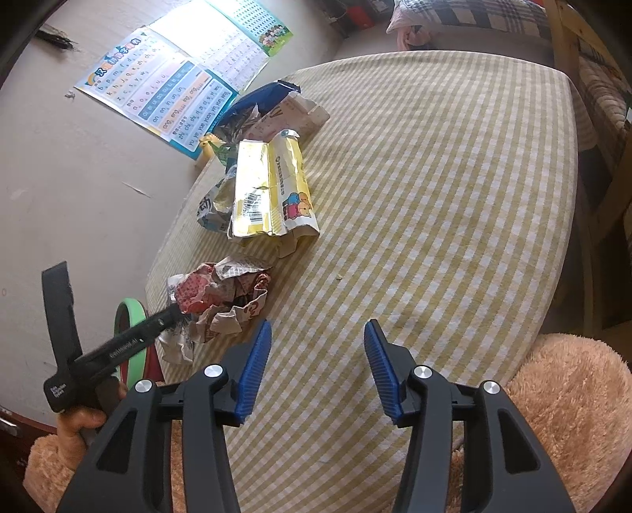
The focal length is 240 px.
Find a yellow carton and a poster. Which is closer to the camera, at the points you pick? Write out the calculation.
Yellow carton: pixel (273, 193), depth ≈ 18.8 cm
Poster: pixel (166, 95), depth ≈ 57.2 cm
Depths: 18.8 < 57.2
Closer: yellow carton
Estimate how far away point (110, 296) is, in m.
0.514
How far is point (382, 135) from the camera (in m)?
0.179
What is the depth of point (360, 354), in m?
0.131
